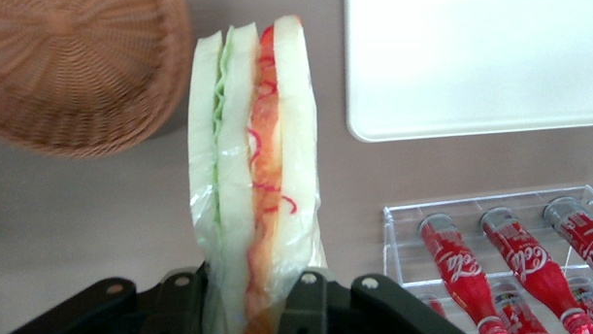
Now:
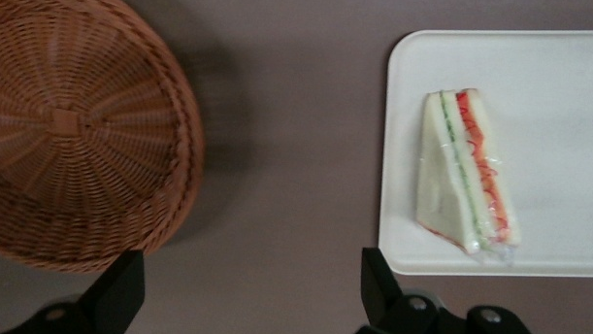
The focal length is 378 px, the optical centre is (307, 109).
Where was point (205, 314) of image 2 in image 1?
hidden
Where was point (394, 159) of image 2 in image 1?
[358, 40]
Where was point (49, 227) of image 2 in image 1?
[58, 121]
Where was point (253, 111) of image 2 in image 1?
[232, 3]
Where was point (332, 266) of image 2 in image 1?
hidden
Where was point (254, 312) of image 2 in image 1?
hidden
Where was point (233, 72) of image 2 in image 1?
out of view
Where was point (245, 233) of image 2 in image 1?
hidden
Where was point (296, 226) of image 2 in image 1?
hidden
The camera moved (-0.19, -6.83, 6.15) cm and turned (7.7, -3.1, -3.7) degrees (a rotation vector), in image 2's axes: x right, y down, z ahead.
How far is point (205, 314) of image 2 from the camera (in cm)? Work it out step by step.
Match in image 1: hidden, so can't triangulate
Estimated depth ≈ 45.0 cm
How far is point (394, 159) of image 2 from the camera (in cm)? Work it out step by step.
Match in image 1: (358, 40)
Lens distortion: small
Without the rotation = (358, 40) rotated by (-7.7, 3.1, 3.7) degrees = (381, 95)
Parallax in y = 95 - 159 = -64 px
Pixels from centre = 95 - 109 = -14 px
Depth = (focal length * move down - pixels from centre * move ahead) / parallax = (378 * (-6.83) - (-14) * 6.15) / (-64) = (-2581.74 - (-86.1)) / (-64) = -2495.64 / (-64) = 39.0 cm
